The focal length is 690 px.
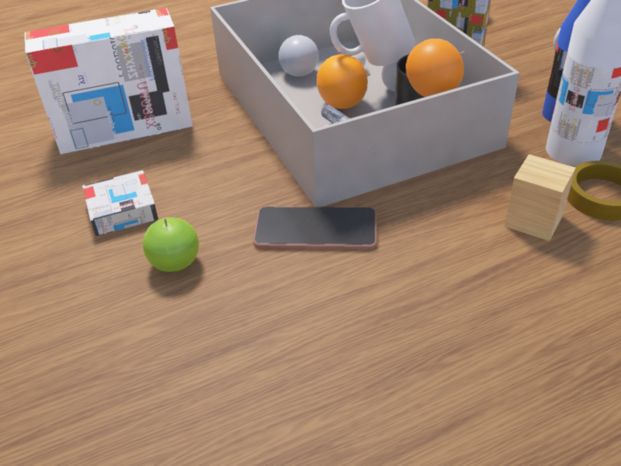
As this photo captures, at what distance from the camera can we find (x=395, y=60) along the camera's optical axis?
1.02 meters

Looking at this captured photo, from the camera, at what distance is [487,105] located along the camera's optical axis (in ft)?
3.02

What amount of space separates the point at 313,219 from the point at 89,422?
0.36m

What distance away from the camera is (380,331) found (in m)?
0.75

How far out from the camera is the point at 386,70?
3.526 ft

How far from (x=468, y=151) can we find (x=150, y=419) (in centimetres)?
55.9

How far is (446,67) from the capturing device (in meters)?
0.88

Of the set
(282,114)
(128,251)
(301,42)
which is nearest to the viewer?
(128,251)

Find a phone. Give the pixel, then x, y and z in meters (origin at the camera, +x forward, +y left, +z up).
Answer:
[316, 227], at (0.863, -0.007, 0.006)

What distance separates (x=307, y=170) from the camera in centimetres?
89.1

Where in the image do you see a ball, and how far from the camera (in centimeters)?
(298,56), 110.8 centimeters

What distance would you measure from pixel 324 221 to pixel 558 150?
34.8 cm

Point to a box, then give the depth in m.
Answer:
[119,203], 0.884 m

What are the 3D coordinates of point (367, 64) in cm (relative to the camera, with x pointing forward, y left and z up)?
(117.6, -9.8, 28.8)

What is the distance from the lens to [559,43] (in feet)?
3.16

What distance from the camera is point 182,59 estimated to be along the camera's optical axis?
1.22m

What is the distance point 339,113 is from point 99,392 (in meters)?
0.50

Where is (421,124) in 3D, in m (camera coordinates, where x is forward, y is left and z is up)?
(0.891, -0.145, 0.141)

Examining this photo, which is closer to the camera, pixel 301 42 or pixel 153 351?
pixel 153 351

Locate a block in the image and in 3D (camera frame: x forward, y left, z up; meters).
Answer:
(539, 196), at (0.809, -0.270, 0.043)

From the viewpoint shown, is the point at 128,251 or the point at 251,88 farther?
the point at 251,88
